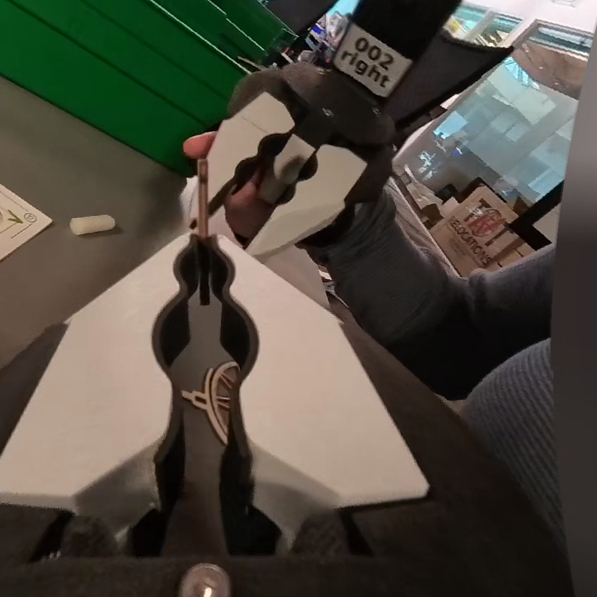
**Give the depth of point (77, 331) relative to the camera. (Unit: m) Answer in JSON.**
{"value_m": 0.087}

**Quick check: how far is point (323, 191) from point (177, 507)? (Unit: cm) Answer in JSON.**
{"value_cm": 15.0}

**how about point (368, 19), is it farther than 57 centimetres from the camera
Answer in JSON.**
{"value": false}

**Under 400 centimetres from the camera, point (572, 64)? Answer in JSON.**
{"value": false}

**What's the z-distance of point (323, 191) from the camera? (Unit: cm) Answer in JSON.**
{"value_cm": 21.7}

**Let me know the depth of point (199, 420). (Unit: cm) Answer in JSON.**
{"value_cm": 21.5}

